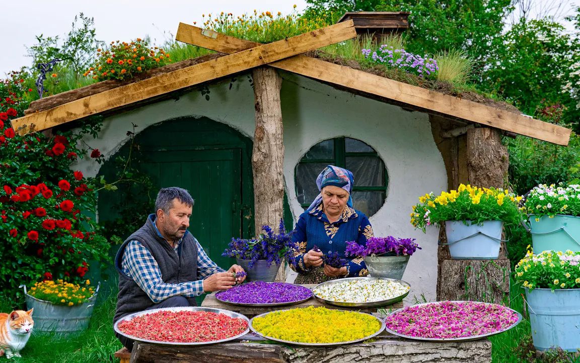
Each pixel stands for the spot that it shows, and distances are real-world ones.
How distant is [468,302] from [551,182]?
4.69 m

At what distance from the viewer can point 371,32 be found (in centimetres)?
786

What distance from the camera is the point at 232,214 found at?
249 inches

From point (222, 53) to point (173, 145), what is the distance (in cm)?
155

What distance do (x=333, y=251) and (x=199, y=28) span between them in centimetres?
257

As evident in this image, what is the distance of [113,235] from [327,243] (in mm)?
3178

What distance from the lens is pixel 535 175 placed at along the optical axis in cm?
692

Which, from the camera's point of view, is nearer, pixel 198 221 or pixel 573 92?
pixel 198 221

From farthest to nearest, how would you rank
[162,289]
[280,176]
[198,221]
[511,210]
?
[198,221] > [280,176] > [511,210] > [162,289]

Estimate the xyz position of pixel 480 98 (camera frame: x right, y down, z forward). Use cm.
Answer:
(193, -84, 535)

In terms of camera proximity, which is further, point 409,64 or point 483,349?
point 409,64

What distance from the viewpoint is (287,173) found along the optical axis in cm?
637

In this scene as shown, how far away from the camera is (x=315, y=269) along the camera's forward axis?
387 centimetres

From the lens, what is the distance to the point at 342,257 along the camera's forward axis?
369 centimetres

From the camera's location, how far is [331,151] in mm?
6449

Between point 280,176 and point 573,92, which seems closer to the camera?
point 280,176

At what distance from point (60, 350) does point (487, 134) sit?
446 cm

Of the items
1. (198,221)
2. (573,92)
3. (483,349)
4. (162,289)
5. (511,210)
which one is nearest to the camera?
(483,349)

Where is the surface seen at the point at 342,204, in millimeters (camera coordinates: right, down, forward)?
(383, 172, 3871)

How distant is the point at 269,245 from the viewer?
3.34m

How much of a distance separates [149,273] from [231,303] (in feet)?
1.80

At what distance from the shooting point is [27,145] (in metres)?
5.61

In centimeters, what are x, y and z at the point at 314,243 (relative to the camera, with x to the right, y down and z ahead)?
(19, 47, 395)
